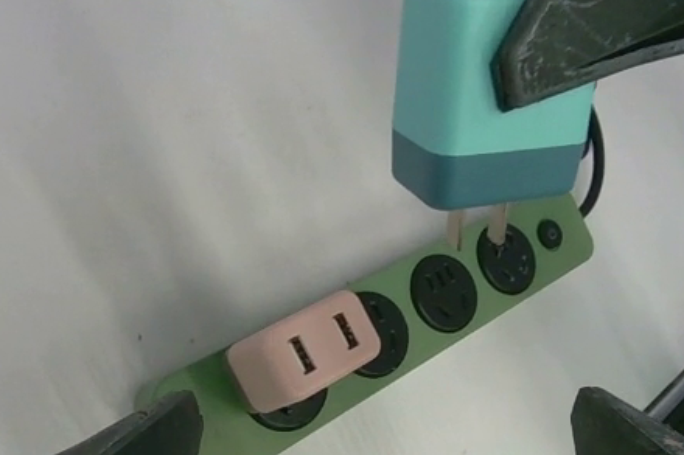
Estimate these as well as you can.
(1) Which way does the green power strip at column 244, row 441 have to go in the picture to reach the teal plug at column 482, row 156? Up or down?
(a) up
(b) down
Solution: a
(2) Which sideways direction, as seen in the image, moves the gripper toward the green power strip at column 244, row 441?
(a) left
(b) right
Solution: a
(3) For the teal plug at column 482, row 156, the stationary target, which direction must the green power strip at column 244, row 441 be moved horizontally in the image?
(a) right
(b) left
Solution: a
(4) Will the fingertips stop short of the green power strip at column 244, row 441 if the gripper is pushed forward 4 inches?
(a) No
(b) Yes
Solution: a
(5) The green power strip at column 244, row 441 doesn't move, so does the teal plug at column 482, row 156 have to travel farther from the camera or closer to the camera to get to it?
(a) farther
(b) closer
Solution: a
